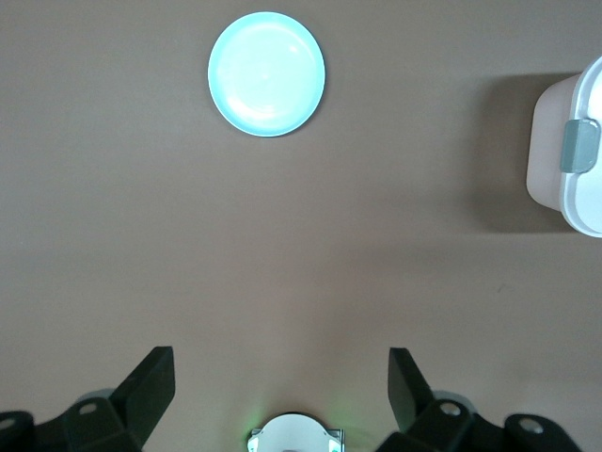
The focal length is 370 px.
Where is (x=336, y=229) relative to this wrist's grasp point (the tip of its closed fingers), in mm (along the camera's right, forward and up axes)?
(67, 476, 64)

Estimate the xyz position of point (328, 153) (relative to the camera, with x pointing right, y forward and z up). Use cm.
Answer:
(4.2, 61.2, 12.9)

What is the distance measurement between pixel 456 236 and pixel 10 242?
810 millimetres

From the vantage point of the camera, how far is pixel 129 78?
596mm

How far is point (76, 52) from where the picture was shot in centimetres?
58.9

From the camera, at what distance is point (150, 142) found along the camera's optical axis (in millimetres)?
618

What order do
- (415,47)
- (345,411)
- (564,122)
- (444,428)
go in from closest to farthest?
(444,428)
(564,122)
(415,47)
(345,411)

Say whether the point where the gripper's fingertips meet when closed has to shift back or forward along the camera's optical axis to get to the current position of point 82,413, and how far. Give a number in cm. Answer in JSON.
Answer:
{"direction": "back", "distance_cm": 6.3}

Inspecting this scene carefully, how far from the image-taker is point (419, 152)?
606 mm

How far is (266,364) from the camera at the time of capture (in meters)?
0.706

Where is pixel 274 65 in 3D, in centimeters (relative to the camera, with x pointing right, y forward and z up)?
(-4.7, 57.8, 26.2)

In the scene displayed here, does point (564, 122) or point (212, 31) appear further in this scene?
point (212, 31)

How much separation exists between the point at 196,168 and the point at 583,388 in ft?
2.732

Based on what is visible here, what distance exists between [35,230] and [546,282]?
0.931 meters

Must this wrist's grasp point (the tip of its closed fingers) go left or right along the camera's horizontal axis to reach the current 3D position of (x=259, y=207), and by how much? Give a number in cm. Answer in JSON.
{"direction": "left", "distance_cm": 6.8}

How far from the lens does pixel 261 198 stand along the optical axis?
0.633 metres

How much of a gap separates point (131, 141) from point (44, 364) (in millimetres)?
489

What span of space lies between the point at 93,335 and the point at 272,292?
0.366 m

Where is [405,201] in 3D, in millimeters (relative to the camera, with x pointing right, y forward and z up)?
(175, 625, 50)

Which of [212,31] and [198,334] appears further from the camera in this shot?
[198,334]

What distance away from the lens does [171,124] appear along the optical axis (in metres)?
0.610

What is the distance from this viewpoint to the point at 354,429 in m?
0.733

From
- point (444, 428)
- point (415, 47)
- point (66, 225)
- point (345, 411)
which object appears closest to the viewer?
point (444, 428)

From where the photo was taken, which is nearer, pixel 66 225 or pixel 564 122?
pixel 564 122

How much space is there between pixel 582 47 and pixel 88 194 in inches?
33.33

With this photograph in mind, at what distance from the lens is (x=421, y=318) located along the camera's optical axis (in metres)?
0.673

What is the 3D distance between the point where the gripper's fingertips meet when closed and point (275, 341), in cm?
55.2
